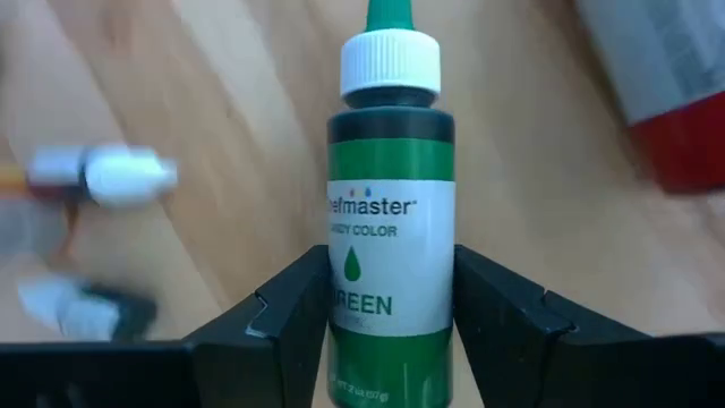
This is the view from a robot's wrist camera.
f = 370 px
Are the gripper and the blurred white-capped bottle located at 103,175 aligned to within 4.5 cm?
No.
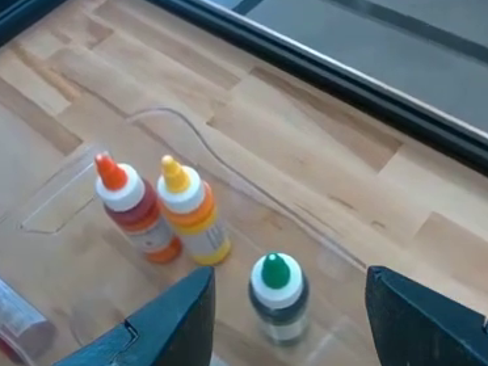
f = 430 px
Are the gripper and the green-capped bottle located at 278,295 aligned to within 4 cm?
No.
